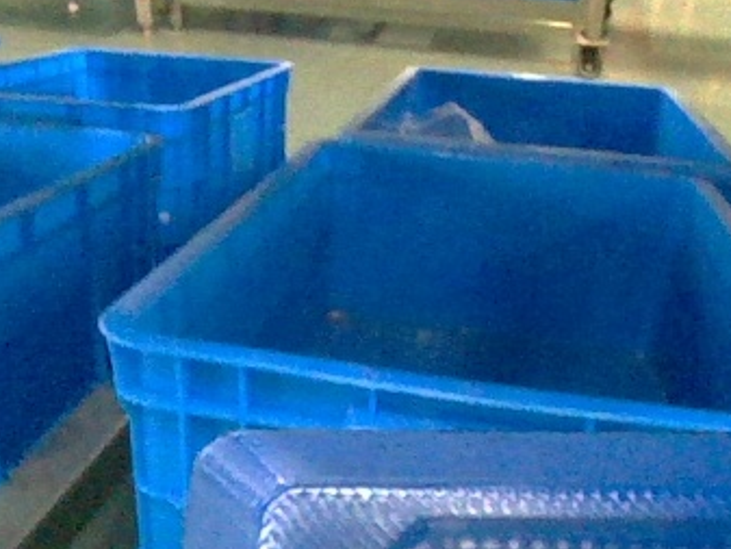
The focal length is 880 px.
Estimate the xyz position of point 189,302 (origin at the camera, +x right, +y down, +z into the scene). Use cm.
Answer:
(-8.6, 1.4, 43.3)

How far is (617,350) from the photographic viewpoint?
73.3cm

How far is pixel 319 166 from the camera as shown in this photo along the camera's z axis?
28.11 inches

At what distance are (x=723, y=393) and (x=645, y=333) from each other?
0.206 meters

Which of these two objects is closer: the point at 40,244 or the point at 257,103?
the point at 40,244

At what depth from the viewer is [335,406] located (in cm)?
33.9

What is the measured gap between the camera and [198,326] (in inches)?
17.56

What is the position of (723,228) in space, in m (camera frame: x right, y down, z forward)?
(0.238, -0.030, 0.573)

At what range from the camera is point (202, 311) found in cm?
45.3

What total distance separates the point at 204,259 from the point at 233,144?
568 millimetres

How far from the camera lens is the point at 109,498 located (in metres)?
0.526

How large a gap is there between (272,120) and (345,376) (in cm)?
86.4

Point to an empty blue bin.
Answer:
[491,289]

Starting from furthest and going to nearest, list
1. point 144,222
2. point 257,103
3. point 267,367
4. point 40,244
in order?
point 257,103 > point 144,222 > point 40,244 > point 267,367

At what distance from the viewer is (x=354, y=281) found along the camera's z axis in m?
0.769

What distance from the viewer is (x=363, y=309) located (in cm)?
77.5

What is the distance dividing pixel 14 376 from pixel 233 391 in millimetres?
237
